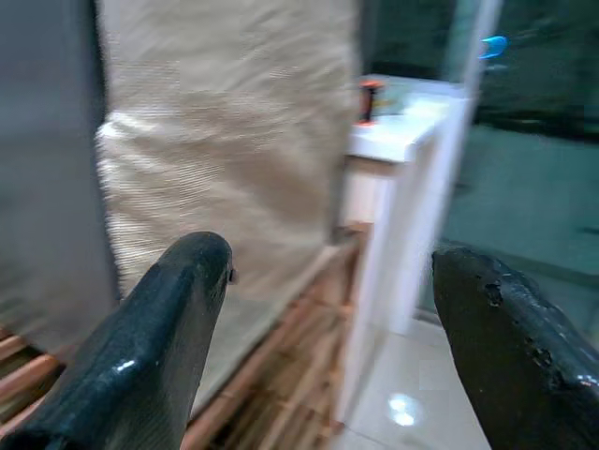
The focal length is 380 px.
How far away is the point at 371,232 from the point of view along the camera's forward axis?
69.8 centimetres

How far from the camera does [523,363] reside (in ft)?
0.210

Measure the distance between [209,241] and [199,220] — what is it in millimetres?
159

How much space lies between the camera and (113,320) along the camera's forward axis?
0.200ft

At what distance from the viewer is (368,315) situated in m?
0.803

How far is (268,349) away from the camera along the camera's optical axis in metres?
0.388

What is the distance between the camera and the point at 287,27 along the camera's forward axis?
273 millimetres

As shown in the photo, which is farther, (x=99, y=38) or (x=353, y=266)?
(x=353, y=266)

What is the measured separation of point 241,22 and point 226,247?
18.5 cm

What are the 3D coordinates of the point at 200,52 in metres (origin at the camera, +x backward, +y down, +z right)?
(-0.211, -0.092, -0.055)

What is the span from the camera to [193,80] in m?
0.211

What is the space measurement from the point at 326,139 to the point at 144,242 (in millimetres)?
229

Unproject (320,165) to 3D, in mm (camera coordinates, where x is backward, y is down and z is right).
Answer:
(-398, -56, 22)

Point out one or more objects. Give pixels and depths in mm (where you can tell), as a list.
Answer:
- white counter (402, 140)
- hanging beige cloth (224, 140): 241 mm

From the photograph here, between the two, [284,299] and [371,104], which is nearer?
[284,299]

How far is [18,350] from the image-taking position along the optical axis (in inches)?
12.34

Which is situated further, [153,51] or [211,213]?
[211,213]

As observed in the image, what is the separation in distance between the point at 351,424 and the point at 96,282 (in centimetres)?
94.4
